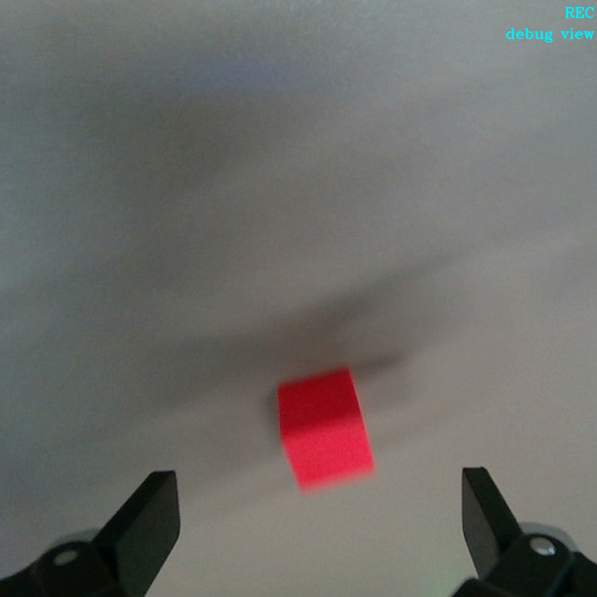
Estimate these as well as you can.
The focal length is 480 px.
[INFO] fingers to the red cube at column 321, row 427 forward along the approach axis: 40mm
